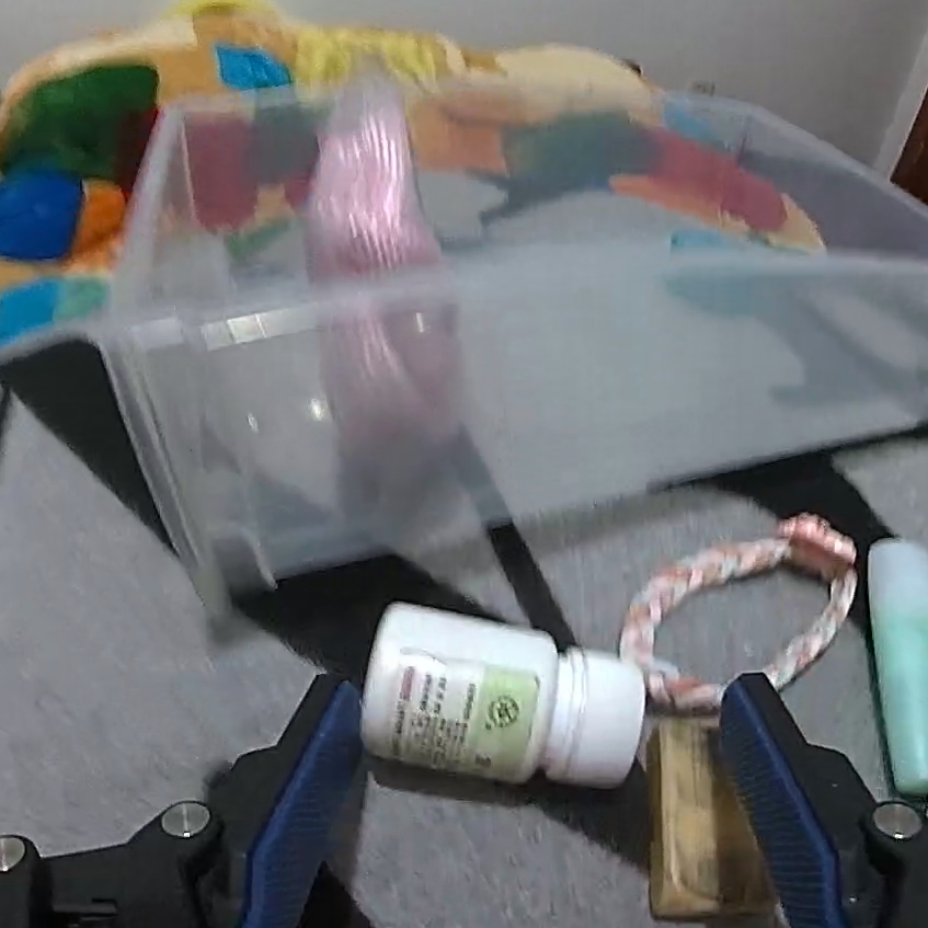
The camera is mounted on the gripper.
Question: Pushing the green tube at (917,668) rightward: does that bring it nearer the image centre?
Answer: no

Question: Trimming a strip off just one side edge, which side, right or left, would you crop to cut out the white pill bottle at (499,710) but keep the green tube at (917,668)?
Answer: left

